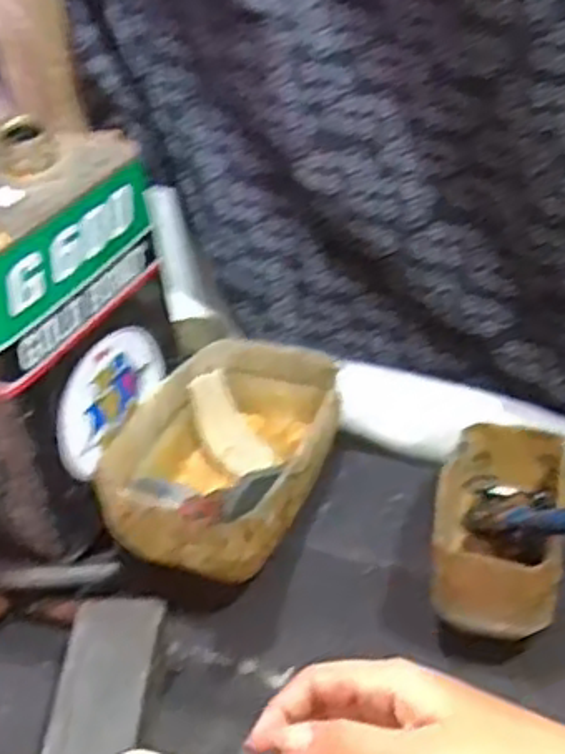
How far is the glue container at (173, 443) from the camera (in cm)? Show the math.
Opposite edges: (285, 346), (162, 566)
Actual span ~ 17.6 cm
Span in pixels = sqrt((285 - 162)**2 + (566 - 346)**2) = 252 px
Focal length ~ 930 px
Distance = focal length * actual span / span in pixels = 930 * 17.6 / 252 = 65.0 cm
